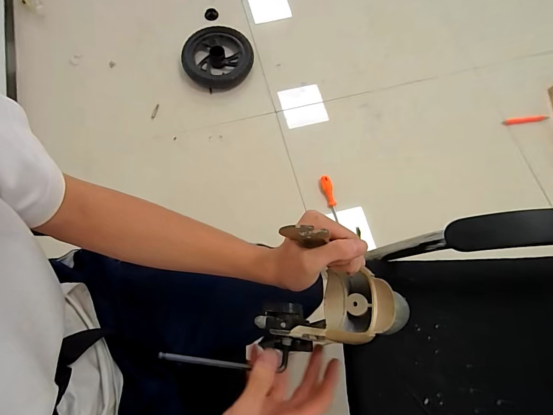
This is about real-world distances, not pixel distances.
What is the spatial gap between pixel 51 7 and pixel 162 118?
781 mm

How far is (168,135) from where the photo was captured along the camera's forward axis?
114.6cm

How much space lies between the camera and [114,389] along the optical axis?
16.04 inches

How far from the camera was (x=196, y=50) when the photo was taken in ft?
4.053

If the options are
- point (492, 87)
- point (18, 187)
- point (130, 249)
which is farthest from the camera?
point (492, 87)

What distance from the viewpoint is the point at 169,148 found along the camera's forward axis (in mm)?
1148

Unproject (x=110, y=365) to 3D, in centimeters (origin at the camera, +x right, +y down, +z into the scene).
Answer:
(-22.0, 20.8, 41.2)

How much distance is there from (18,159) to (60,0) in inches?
61.11

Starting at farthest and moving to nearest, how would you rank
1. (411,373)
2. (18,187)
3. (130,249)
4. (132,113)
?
(132,113) > (411,373) > (130,249) > (18,187)

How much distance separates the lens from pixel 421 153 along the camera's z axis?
1.156 m

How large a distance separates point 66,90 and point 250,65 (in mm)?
700

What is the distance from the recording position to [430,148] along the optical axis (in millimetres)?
1166

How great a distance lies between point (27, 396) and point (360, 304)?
37.5 cm

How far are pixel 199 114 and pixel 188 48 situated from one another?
265mm

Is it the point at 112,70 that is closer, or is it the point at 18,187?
the point at 18,187

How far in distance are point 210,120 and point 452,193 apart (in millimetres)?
884

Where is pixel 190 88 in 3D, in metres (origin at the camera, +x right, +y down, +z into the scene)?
(-0.329, -0.450, 1.207)

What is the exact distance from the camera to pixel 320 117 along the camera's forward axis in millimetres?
1193

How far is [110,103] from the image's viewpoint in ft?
3.757

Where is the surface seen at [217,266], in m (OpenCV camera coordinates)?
(-0.068, 0.066, 0.364)

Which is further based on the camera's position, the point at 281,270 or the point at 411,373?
the point at 411,373

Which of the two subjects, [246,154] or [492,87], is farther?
[492,87]

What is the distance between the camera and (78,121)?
1.119m
